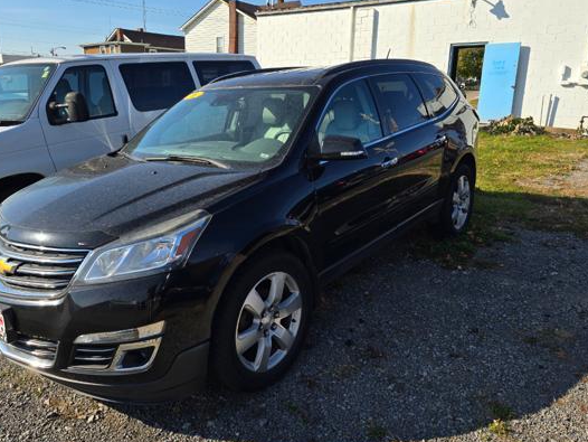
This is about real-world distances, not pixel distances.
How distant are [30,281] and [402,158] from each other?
291cm

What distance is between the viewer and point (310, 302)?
317 centimetres

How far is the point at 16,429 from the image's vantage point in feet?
8.69

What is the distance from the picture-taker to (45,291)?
7.87 feet

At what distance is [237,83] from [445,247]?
2.65m

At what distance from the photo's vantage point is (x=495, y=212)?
21.2ft

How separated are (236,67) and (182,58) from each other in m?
0.96

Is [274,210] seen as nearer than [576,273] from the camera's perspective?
Yes

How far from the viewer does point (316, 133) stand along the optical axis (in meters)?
3.35

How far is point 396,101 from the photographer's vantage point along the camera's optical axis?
430 centimetres

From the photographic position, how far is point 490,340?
3476 millimetres

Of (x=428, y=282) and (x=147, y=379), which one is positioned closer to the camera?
(x=147, y=379)

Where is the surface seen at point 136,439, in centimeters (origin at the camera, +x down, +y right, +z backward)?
(113, -82, -259)

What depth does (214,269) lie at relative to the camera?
2448 millimetres

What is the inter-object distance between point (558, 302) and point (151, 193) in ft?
10.6

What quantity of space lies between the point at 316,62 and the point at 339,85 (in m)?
15.9

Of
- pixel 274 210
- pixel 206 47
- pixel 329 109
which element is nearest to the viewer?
pixel 274 210

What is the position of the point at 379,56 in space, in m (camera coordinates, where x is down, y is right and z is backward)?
(-5.58, 2.90, -16.79)

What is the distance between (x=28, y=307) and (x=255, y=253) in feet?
3.83

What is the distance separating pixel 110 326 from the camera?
7.59 feet

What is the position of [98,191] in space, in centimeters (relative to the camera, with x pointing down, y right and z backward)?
(-17, -116, -289)

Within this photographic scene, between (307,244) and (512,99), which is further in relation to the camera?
(512,99)

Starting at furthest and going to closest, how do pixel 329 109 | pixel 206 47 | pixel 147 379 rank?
1. pixel 206 47
2. pixel 329 109
3. pixel 147 379
